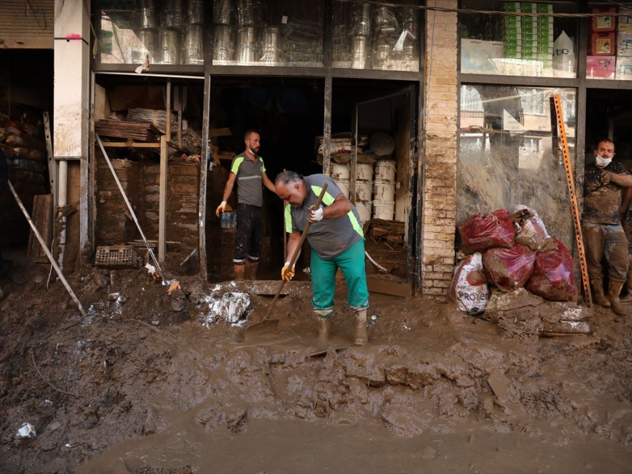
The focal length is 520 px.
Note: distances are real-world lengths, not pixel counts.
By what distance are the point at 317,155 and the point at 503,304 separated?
3688 millimetres

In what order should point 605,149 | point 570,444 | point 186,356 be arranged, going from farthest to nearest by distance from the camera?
point 605,149, point 186,356, point 570,444

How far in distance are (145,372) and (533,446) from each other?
3351 mm

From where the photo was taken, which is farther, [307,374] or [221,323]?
[221,323]

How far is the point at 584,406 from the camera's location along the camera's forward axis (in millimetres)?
4406

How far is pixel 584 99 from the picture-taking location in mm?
6254

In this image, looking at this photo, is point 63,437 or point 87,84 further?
point 87,84

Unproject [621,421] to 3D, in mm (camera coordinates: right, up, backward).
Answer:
(2524, -1520, -4258)

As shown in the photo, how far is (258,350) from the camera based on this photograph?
485cm

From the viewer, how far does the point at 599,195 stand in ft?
20.0

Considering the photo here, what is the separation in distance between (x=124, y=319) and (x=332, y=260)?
2311 millimetres

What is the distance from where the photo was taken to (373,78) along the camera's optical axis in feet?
20.2

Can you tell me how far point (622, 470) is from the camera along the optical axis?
3764mm

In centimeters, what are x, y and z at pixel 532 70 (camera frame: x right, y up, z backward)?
(262, 202, -625)

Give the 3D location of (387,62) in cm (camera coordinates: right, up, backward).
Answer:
(87, 211, -625)

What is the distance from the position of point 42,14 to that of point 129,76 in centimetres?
128

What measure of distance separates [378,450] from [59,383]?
284cm

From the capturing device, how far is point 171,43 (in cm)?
625

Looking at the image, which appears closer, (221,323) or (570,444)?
(570,444)

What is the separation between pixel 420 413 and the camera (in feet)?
14.6

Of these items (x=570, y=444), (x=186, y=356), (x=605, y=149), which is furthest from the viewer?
(x=605, y=149)

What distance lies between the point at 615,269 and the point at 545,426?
8.49ft

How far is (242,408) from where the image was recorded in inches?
174
